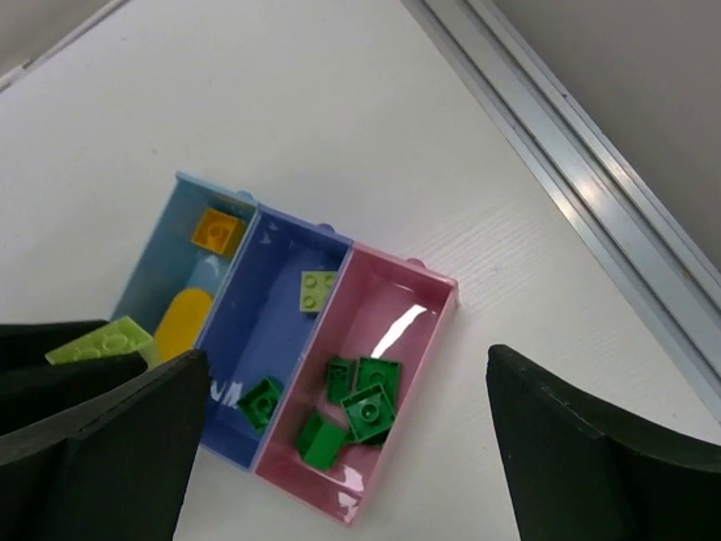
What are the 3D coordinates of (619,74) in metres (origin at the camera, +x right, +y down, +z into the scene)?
(0.195, -0.147, 0.389)

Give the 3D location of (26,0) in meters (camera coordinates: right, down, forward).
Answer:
(-0.334, -0.269, 0.525)

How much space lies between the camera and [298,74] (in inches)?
18.66

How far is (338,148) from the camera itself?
1.471 ft

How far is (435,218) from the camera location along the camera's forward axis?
0.42 meters

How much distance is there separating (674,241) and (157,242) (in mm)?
393

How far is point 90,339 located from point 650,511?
29.2cm

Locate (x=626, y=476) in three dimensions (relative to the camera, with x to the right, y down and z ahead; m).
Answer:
(0.036, 0.028, 0.067)

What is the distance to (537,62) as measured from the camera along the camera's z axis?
1.490 feet

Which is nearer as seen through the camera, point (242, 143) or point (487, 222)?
point (487, 222)

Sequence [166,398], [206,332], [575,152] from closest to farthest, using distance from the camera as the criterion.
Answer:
[166,398], [206,332], [575,152]

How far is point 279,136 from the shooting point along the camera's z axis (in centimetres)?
46.3

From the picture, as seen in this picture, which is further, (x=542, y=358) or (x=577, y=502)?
(x=542, y=358)

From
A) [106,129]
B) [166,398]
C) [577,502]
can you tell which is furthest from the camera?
[106,129]

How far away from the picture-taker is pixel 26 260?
0.49m

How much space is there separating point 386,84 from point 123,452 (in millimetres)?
412

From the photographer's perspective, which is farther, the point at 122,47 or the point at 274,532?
the point at 122,47

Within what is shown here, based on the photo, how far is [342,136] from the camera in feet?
1.48

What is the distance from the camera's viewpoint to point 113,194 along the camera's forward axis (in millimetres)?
487

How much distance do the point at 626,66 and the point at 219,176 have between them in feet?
1.11

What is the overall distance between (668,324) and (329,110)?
323 mm

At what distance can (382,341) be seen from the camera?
398 mm

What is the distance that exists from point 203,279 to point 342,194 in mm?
139
